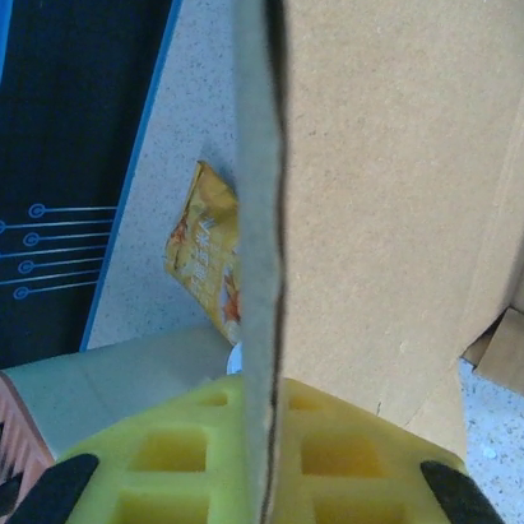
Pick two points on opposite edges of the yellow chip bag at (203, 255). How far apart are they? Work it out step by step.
Physical span ≈ 12.8 cm
Opposite edges: (203, 162), (203, 306)
Span in pixels = 306 − 162 = 144 px
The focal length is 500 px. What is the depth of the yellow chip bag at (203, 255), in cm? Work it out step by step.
Distance from the camera = focal length × physical span / span in pixels = 500 × 12.8 / 144 = 44.4 cm
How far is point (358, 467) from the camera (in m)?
0.07
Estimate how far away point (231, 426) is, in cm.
7.1
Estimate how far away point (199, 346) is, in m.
0.43
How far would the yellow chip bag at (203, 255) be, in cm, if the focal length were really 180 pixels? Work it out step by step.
Distance from the camera = focal length × physical span / span in pixels = 180 × 12.8 / 144 = 16.0 cm
